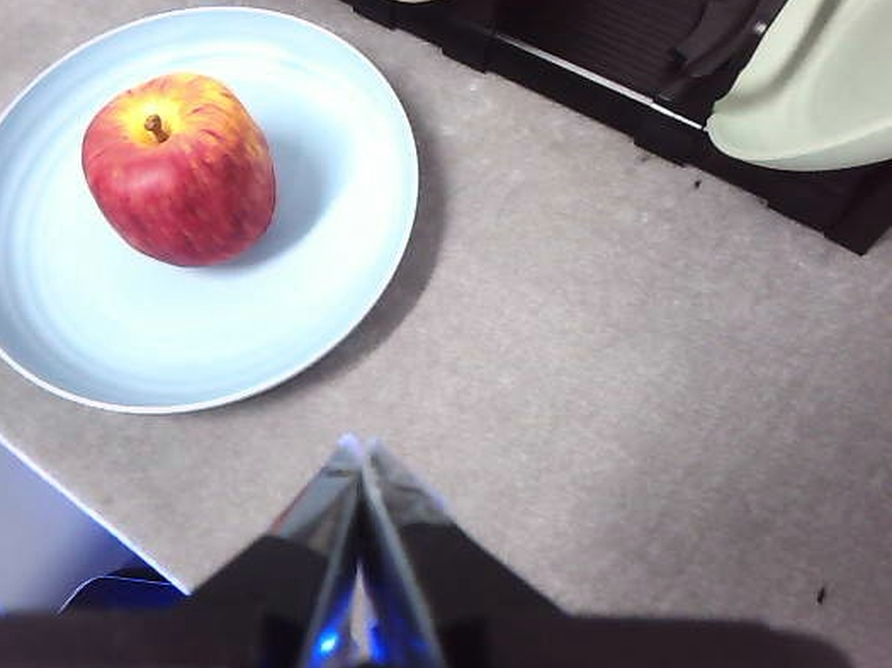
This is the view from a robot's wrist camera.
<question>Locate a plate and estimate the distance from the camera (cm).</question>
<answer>x=316, y=252, 33cm</answer>
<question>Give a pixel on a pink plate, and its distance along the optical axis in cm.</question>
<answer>I can't see the pink plate here.</answer>
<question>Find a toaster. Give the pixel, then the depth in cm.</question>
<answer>I don't see the toaster anywhere in the frame.</answer>
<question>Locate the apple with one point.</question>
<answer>x=180, y=167</answer>
